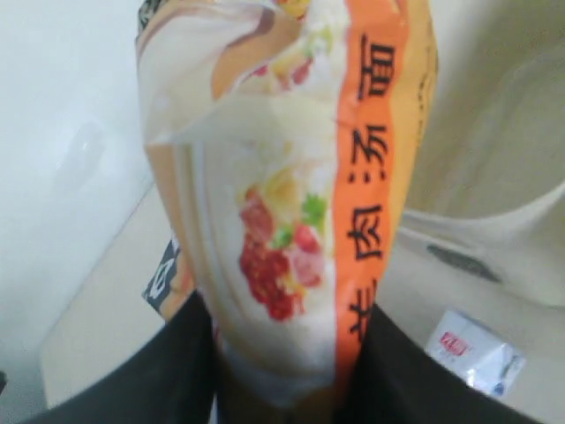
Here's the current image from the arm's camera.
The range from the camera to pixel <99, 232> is 89 centimeters.
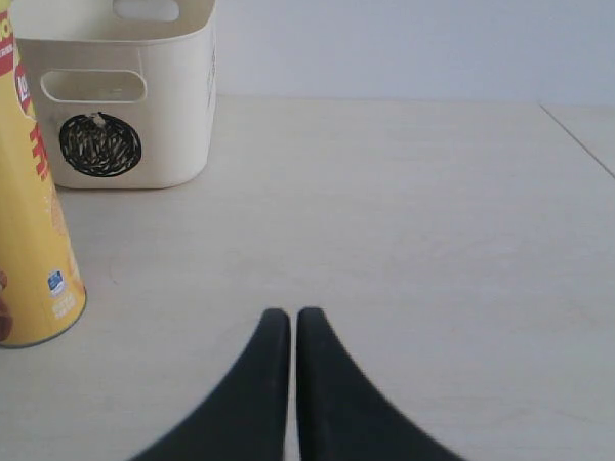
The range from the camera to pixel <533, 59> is 64 centimeters.
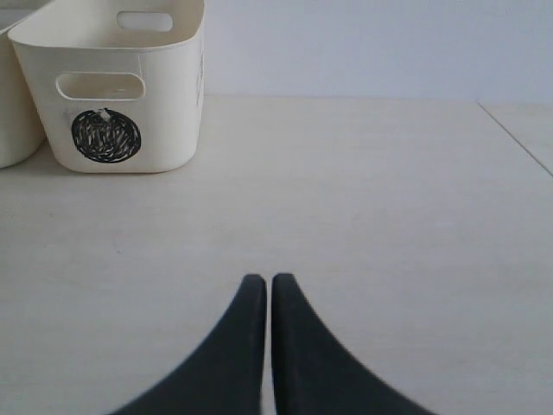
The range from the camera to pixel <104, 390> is 28 centimeters.
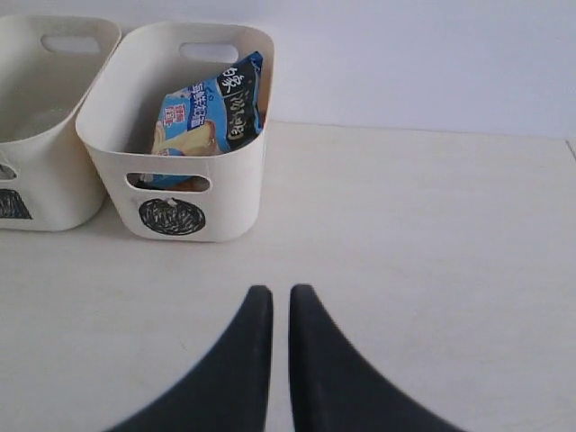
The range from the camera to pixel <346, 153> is 61 centimeters.
